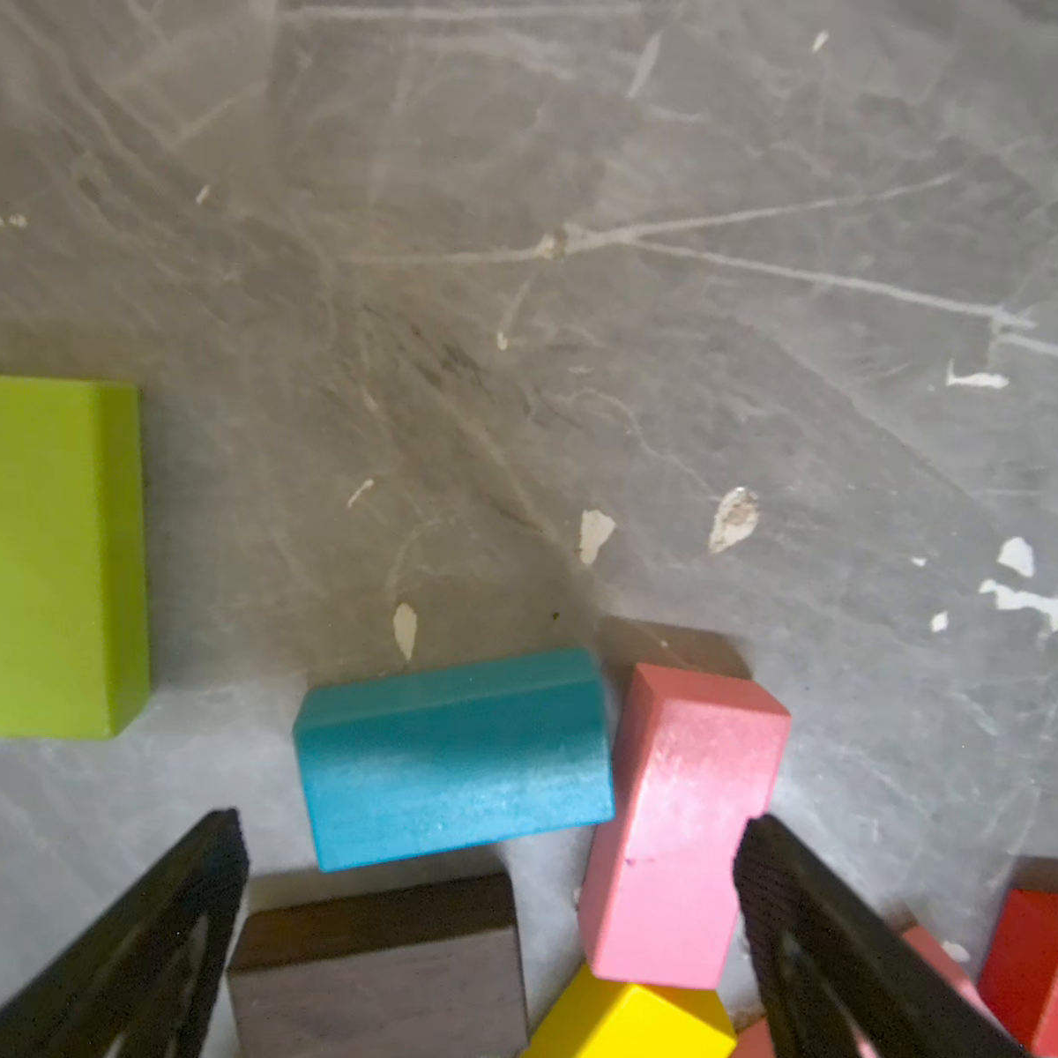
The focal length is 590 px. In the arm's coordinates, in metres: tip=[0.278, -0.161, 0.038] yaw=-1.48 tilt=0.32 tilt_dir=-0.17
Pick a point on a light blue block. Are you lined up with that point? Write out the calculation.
Light blue block: at (449, 758)
Spot straight below the gripper: (471, 773)
Gap right in the image ~ -0.005 m
Gap up in the image ~ 0.002 m
Image right, in the arm's axes = (cos(yaw), sin(yaw)) = (cos(-1.48), sin(-1.48)) = (0.091, -0.996)
Image up, in the arm's axes = (-sin(yaw), cos(yaw)) = (0.996, 0.091)
Move = gap right * image right + gap up * image up = -0.005 * (0.091, -0.996) + 0.002 * (0.996, 0.091) = (0.002, 0.005) m
New position = tip + move = (0.278, -0.161) + (0.002, 0.005) = (0.280, -0.156) m
Length of the move = sqrt(0.002**2 + 0.005**2) = 0.005 m
Lined up (within 0.02 m)? 0.005 < 0.02, so yes
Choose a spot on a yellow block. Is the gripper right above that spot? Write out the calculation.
Yellow block: at (607, 1019)
Spot straight below the gripper: (471, 773)
Gap right in the image ~ 0.029 m
Gap up in the image ~ -0.056 m
Image right, in the arm's axes = (cos(yaw), sin(yaw)) = (cos(-1.48), sin(-1.48)) = (0.091, -0.996)
Image up, in the arm's axes = (-sin(yaw), cos(yaw)) = (0.996, 0.091)
Move = gap right * image right + gap up * image up = 0.029 * (0.091, -0.996) + (-0.056) * (0.996, 0.091) = (-0.053, -0.034) m
New position = tip + move = (0.278, -0.161) + (-0.053, -0.034) = (0.225, -0.195) m
Length of the move = sqrt((-0.053)**2 + (-0.034)**2) = 0.063 m
Lined up (within 0.02 m)? 0.063 >= 0.02, so no
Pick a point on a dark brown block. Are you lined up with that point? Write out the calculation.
Dark brown block: at (383, 975)
Spot straight below the gripper: (471, 773)
Gap right in the image ~ -0.019 m
Gap up in the image ~ -0.043 m
Image right, in the arm's axes = (cos(yaw), sin(yaw)) = (cos(-1.48), sin(-1.48)) = (0.091, -0.996)
Image up, in the arm's axes = (-sin(yaw), cos(yaw)) = (0.996, 0.091)
Move = gap right * image right + gap up * image up = -0.019 * (0.091, -0.996) + (-0.043) * (0.996, 0.091) = (-0.045, 0.015) m
New position = tip + move = (0.278, -0.161) + (-0.045, 0.015) = (0.233, -0.146) m
Length of the move = sqrt((-0.045)**2 + 0.015**2) = 0.047 m
Lined up (within 0.02 m)? 0.047 >= 0.02, so no
